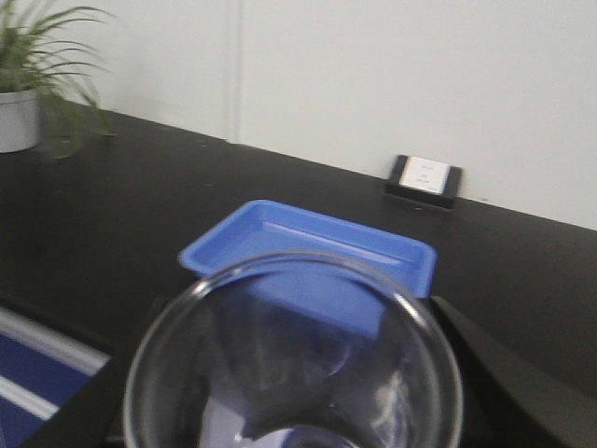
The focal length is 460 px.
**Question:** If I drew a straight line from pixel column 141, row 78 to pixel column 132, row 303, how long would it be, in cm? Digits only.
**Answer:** 87.9

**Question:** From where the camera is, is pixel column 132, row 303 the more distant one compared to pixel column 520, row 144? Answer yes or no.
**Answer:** no

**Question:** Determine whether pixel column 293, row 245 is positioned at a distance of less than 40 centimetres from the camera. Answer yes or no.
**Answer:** no

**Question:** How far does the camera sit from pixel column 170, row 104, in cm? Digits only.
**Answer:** 128.0

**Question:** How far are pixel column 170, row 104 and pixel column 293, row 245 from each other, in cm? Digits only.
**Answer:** 72.0

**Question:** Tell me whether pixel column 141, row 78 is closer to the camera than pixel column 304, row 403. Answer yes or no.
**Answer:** no

